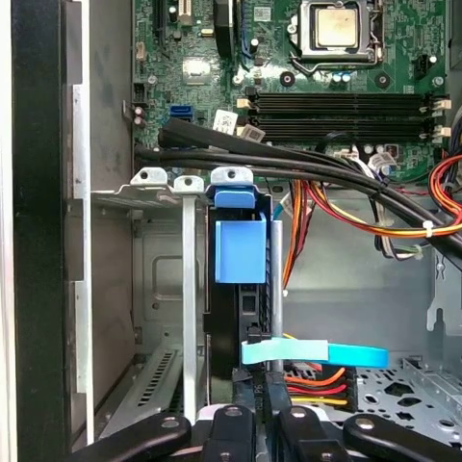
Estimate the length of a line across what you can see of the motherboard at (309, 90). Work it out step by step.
Physical span ~ 24.2 cm
Opposite edges: (134, 90), (444, 90)
Span in pixels = 444 - 134 = 310 px
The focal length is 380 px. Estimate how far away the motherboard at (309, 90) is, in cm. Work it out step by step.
Distance from the camera = focal length * physical span / span in pixels = 380 * 24.2 / 310 = 29.7 cm
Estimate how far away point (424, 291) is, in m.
0.317
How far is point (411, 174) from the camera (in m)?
0.299
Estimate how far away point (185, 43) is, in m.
0.296
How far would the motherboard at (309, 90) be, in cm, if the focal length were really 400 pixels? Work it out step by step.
Distance from the camera = focal length * physical span / span in pixels = 400 * 24.2 / 310 = 31.2 cm
